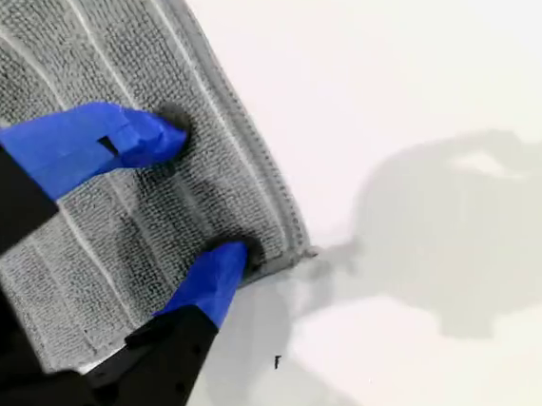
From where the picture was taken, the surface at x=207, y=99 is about 5.5 in away.
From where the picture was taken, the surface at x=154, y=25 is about 5.4 in away.
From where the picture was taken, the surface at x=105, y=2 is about 5.5 in away.
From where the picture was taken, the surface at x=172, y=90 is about 5.6 in away.
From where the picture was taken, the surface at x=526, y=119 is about 4.6 in away.
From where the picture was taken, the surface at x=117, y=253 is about 6.6 in away.
